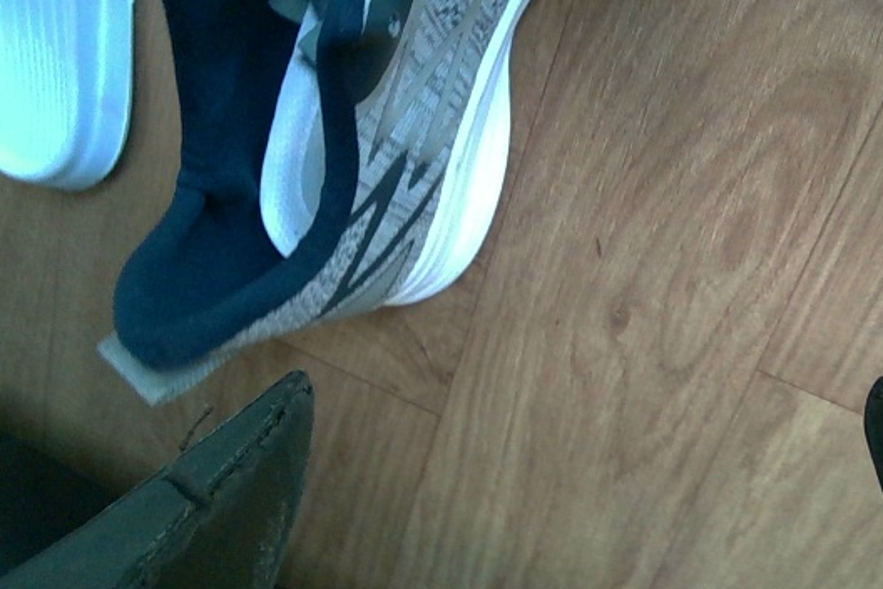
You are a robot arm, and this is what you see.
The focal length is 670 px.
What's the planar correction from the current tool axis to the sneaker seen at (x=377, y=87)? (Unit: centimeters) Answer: Aligning the claw with the sneaker seen at (x=377, y=87) in the gripper frame takes 4.4 centimeters left and 2.5 centimeters up.
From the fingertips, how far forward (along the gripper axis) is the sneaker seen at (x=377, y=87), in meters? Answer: About 0.073 meters.
